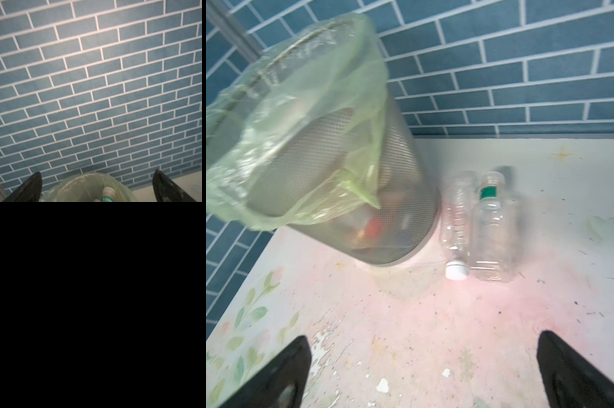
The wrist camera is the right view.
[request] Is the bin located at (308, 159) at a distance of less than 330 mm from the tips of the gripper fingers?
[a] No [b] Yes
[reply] [b] Yes
